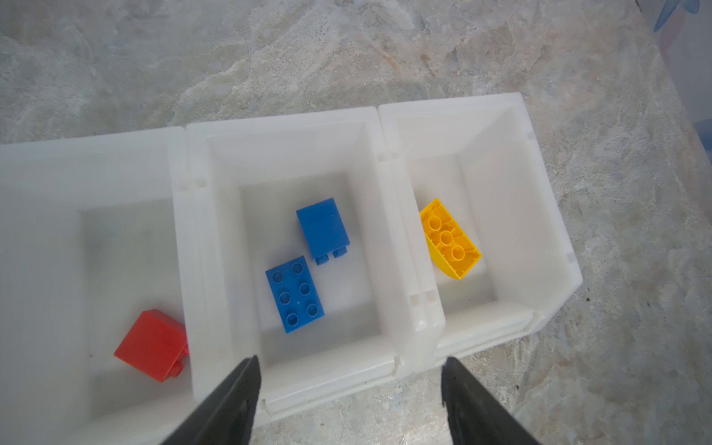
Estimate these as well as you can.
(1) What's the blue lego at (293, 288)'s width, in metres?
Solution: 0.031 m or so.
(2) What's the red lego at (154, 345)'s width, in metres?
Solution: 0.040 m or so.
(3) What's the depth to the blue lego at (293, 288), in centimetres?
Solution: It's roughly 19.5 cm from the lens.
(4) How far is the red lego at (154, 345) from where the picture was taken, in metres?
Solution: 0.177 m from the camera.
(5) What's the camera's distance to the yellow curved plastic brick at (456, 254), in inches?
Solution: Roughly 9.0 in.
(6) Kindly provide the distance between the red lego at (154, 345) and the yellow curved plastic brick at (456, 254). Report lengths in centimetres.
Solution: Looks like 24.8 cm.
